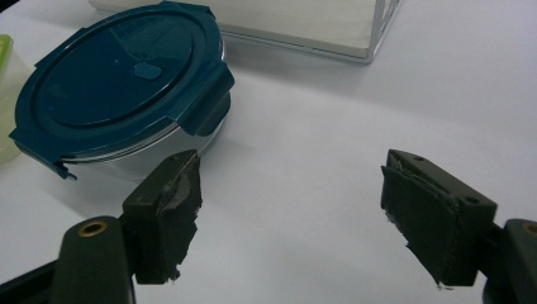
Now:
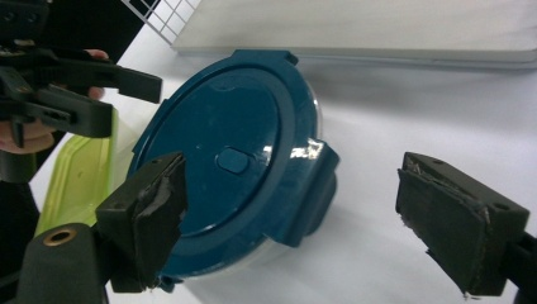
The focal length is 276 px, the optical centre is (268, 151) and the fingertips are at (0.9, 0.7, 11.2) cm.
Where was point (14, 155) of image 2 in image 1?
out of view
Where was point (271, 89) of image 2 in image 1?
[190, 30]
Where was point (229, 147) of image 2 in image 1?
[146, 63]
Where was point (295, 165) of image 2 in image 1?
[201, 73]
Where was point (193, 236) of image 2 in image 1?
[88, 126]
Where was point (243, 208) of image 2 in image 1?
[151, 104]
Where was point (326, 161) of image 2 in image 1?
[224, 77]
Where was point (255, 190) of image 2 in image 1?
[163, 92]
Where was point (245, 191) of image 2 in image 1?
[154, 92]
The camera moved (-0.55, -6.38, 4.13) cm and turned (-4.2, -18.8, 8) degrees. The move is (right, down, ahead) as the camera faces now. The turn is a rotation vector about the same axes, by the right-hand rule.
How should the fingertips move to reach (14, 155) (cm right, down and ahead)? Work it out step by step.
Match in image 1: out of view, so can't triangulate
Depth by eye ≈ 22.7 cm
Right of the camera = (x − centre x) × depth ÷ focal length = (14 − 268) × 22.7 ÷ 276 = -20.9 cm
Down from the camera = (y − centre y) × depth ÷ focal length = (155 − 151) × 22.7 ÷ 276 = 0.3 cm
From the fingertips = (right, down, depth) − fingertips = (-20.9, 0.3, 22.7) − (0.9, 0.7, 11.2) = (-21.8, -0.4, 11.5) cm
Between the fingers? no
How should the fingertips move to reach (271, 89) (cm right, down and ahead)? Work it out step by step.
Match in image 1: (190, 30)
Lens distortion: small
Without the rotation = (190, 30) rotated by (4.2, 18.8, -8) degrees = (264, 17)
Disparity in y = 17 − 89 = -72 px
Pixels from centre = 17 − 151 = -134 px
Depth = (focal length × move down − pixels from centre × move ahead) ÷ disparity = (276 × (-6.38) − (-134) × 4.13) ÷ (-72) = (-1760.88 − (-553.42)) ÷ (-72) = -1207.46 ÷ (-72) = 16.8 cm
Right of the camera = (x − centre x) × depth ÷ focal length = (271 − 268) × 16.8 ÷ 276 = 0.2 cm
Down from the camera = (y − centre y) × depth ÷ focal length = (89 − 151) × 16.8 ÷ 276 = -3.8 cm
From the fingertips = (right, down, depth) − fingertips = (0.2, -3.8, 16.8) − (0.9, 0.7, 11.2) = (-0.7, -4.5, 5.6) cm
Between the fingers? no
